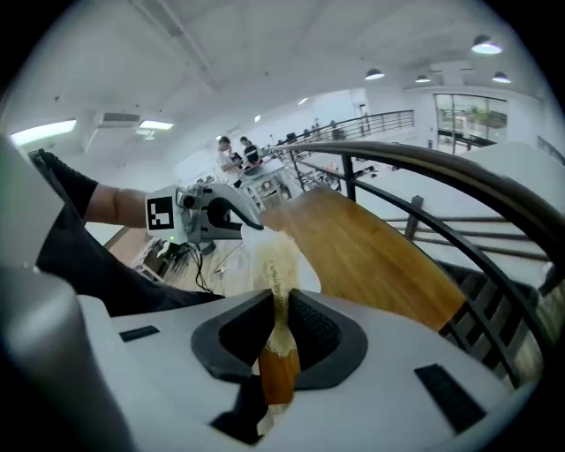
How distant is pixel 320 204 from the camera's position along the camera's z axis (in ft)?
2.558

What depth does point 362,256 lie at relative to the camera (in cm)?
41.8

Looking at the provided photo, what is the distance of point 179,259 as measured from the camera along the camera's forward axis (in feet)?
8.680

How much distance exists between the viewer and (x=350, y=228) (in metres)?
0.539

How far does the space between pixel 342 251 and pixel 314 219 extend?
0.260 metres

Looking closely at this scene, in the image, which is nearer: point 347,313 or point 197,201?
point 347,313

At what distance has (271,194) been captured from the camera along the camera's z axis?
87.21 inches

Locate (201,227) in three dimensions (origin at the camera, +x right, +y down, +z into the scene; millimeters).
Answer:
(-133, 5, 204)

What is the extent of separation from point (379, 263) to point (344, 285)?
0.450 ft

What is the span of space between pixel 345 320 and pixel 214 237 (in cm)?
20.8

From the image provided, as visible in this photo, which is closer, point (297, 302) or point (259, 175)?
point (297, 302)

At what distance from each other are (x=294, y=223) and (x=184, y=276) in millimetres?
2557

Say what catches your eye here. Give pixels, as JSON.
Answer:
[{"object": "plate", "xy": [308, 272]}]

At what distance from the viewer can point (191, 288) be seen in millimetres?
1834

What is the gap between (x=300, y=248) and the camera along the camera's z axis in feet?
1.867

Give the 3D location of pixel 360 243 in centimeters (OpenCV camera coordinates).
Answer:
(30.0, 7.1, 46.0)

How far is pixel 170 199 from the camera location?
0.563ft

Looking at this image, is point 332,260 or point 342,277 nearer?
point 342,277
